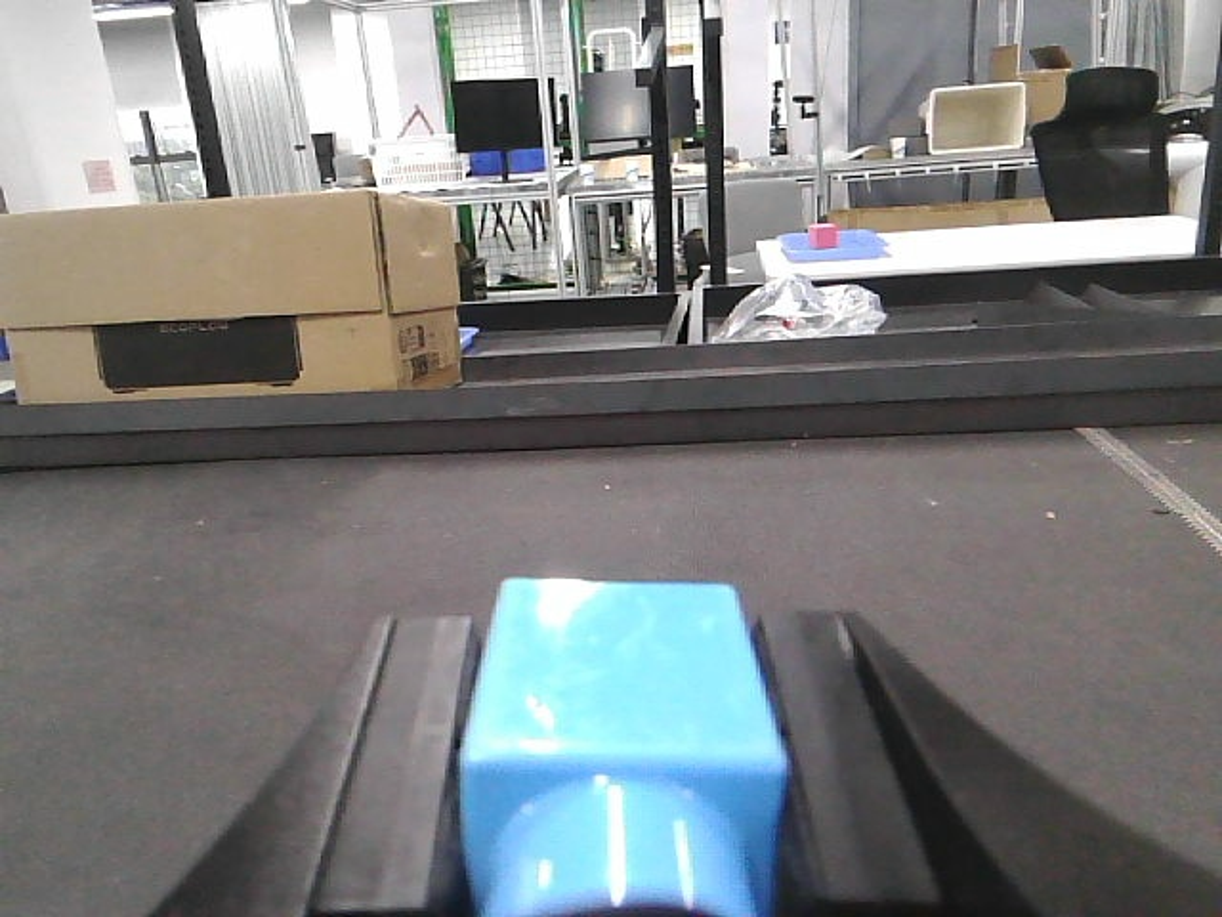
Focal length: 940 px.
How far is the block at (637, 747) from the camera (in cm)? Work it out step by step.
Real size ≈ 2.9 cm
Edges: (461, 747), (787, 747)
Size in the image = 787 - 461 = 326 px
Depth = focal length × real size / size in the image = 940 × 2.9 / 326 = 8.4 cm
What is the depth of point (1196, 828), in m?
0.461
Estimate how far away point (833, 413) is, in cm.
97.5
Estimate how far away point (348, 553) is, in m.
0.828
